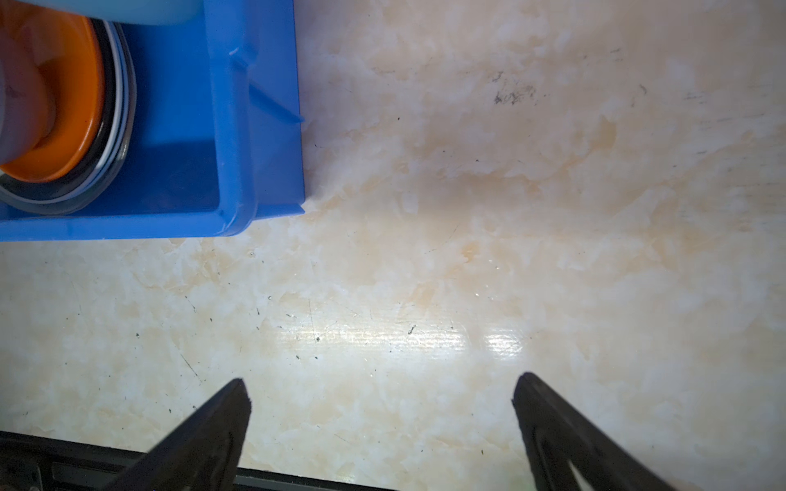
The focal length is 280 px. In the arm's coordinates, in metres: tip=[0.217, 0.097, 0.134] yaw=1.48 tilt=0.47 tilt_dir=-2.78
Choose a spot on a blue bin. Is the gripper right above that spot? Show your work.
Blue bin: pixel (241, 185)
Spot straight below the gripper: (414, 294)
Gap right in the picture ≈ -0.073 m
Gap up in the picture ≈ 0.071 m
Picture right, in the arm's axes = (cos(yaw), sin(yaw)) = (cos(1.48), sin(1.48)) = (0.091, 0.996)
Picture up, in the arm's axes = (-sin(yaw), cos(yaw)) = (-0.996, 0.091)
Move = gap right * picture right + gap up * picture up = -0.073 * (0.091, 0.996) + 0.071 * (-0.996, 0.091) = (-0.077, -0.066) m
Goal = tip + move = (0.217, 0.097) + (-0.077, -0.066) = (0.140, 0.031) m
Distance to move = sqrt((-0.077)^2 + (-0.066)^2) = 0.101 m
Lined up (within 0.02 m)? 0.101 >= 0.02, so no
